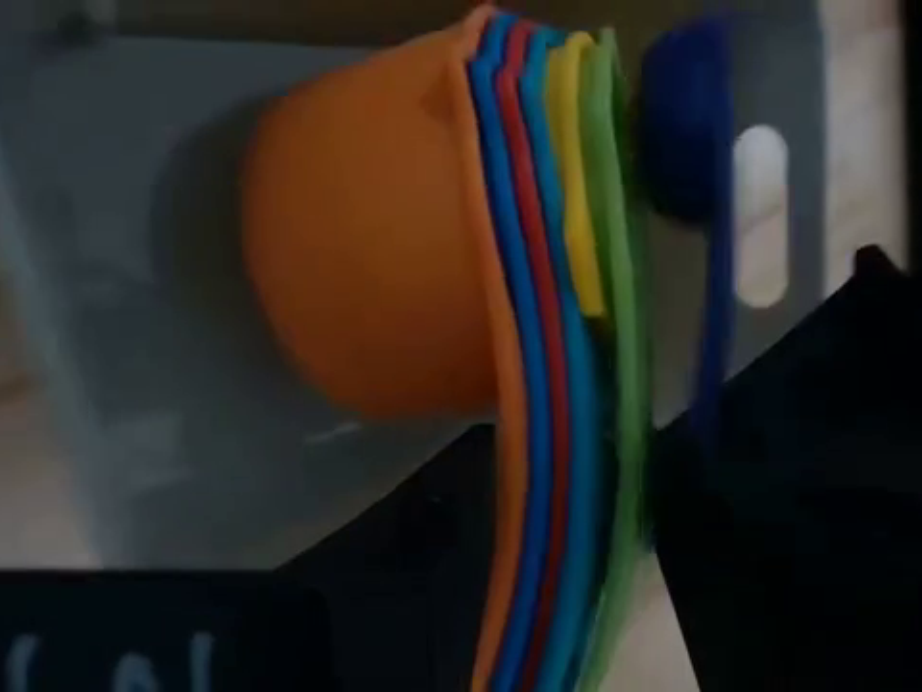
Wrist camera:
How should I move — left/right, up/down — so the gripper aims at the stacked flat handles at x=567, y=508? 3mm left; 1mm down
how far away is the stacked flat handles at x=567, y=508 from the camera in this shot about 97mm
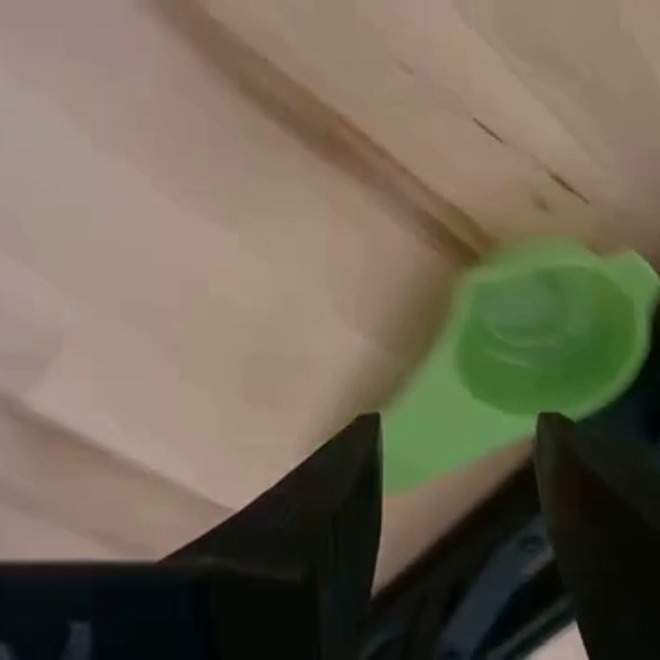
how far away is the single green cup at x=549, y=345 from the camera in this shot about 203mm
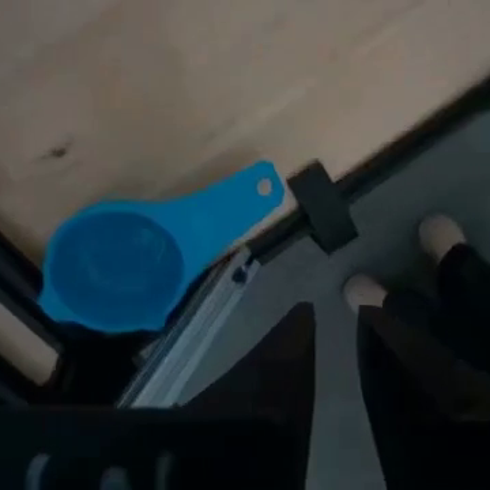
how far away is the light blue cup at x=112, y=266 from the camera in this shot about 265mm
